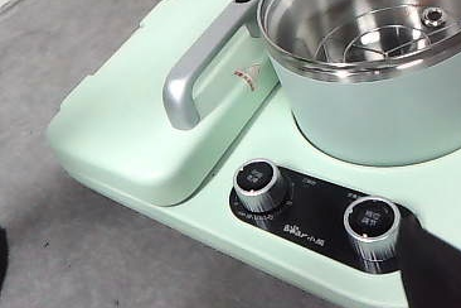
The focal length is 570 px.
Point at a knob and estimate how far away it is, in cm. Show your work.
Position in the image: (260, 183)
Edges: (246, 164), (274, 207)
Span in the image = sqrt((274 - 246)^2 + (207 - 164)^2) = 51 px
Real span ≈ 3.6 cm
Distance from the camera = focal length * real span / span in the image = 570 * 3.6 / 51 = 40.2 cm
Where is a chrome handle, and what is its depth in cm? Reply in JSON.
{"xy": [239, 13], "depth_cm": 44.5}
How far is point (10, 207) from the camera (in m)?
0.580
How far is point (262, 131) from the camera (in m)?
0.443
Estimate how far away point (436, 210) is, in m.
0.343
